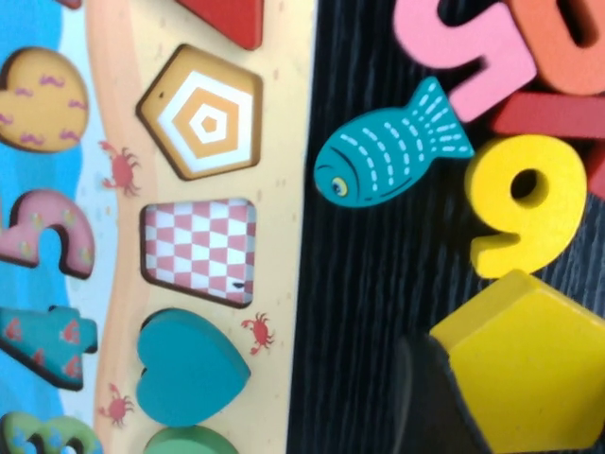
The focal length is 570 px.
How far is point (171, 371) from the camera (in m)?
0.175
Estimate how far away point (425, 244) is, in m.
0.164
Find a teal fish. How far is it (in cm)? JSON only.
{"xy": [388, 150], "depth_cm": 14.7}
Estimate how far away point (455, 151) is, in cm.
14.5
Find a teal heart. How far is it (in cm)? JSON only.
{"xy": [189, 364], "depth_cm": 17.4}
